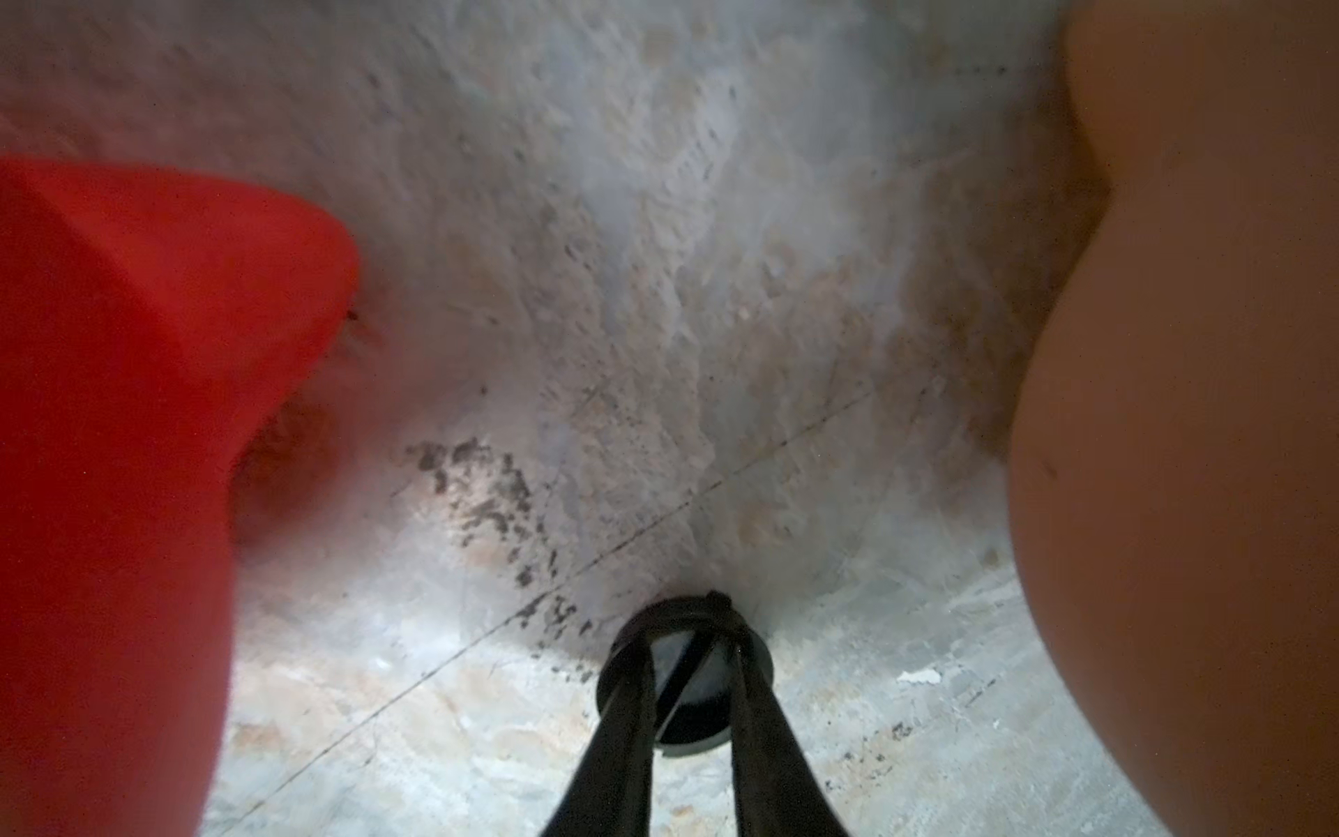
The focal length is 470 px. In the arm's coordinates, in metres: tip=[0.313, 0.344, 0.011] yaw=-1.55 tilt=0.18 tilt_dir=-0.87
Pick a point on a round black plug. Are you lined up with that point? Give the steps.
Round black plug: pixel (680, 713)
Where the gripper would land: (683, 679)
Gap right in the image: about -0.001 m
Gap up in the image: about -0.009 m
Image right, in the arm's axes = (cos(yaw), sin(yaw)) = (cos(-1.55), sin(-1.55)) = (0.021, -1.000)
Image up, in the arm's axes = (-sin(yaw), cos(yaw)) = (1.000, 0.021)
Move = gap right * image right + gap up * image up = -0.001 * (0.021, -1.000) + (-0.009) * (1.000, 0.021) = (-0.009, 0.001) m
New position = tip + move = (0.313, 0.344) + (-0.009, 0.001) = (0.304, 0.345) m
Distance to move = sqrt((-0.009)^2 + 0.001^2) = 0.009 m
Lined up (within 0.02 m)? 0.009 < 0.02, so yes
